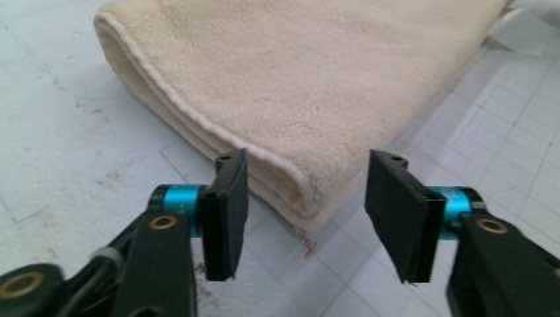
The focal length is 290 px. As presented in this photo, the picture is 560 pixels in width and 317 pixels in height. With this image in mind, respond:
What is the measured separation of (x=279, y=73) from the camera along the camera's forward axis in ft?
0.564

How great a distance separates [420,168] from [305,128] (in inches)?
3.35

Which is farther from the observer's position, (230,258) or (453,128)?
(453,128)

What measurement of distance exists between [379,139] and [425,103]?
0.181 ft

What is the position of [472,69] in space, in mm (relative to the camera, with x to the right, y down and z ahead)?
(168, -78, 249)

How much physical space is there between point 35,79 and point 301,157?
0.636 ft

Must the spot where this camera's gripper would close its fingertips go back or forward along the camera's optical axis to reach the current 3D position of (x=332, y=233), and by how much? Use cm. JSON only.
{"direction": "forward", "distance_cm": 2.9}

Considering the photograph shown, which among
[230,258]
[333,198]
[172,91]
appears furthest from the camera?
[172,91]

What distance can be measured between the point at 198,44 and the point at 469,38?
197 mm

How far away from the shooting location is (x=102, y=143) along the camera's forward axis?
0.533 feet

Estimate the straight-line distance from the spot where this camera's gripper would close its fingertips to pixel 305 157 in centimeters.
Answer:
1.0

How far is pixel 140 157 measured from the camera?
159mm

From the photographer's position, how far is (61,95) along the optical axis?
18.3cm

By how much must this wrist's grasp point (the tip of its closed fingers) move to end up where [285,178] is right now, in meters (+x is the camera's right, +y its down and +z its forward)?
(-0.007, 0.001, 0.005)

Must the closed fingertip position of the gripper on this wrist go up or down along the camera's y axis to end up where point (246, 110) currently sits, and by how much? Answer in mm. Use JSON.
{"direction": "up", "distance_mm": 32}

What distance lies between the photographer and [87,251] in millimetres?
126

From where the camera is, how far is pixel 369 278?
0.427 feet

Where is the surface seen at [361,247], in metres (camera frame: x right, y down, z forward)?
(0.039, 0.043, 0.139)

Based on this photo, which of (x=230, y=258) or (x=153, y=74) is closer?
(x=230, y=258)

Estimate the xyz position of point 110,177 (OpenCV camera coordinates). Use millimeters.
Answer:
(-89, 10, 149)

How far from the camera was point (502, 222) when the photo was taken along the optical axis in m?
0.067

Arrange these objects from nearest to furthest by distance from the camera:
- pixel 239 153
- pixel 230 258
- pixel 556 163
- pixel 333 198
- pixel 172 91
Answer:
pixel 230 258
pixel 239 153
pixel 333 198
pixel 172 91
pixel 556 163

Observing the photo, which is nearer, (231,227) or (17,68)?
(231,227)

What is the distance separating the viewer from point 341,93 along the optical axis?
15.8 cm

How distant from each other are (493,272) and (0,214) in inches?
7.37

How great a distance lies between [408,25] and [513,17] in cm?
11.5

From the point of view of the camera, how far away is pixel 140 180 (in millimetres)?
150
